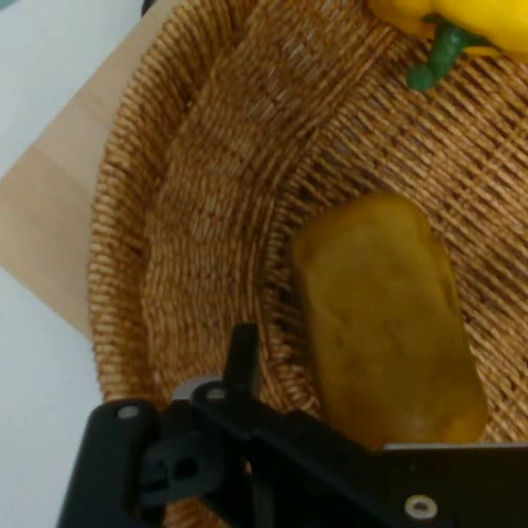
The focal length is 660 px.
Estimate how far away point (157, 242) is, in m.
0.215
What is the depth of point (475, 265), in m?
0.252
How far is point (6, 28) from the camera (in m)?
0.284
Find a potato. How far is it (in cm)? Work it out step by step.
Position in the image: (388, 319)
Endpoints: (311, 345), (459, 308)
Size in pixels = sqrt((459 - 311)**2 + (345 - 308)**2) = 153 px
Real size ~ 4.9 cm
Distance = focal length * real size / size in pixels = 660 * 4.9 / 153 = 21.1 cm
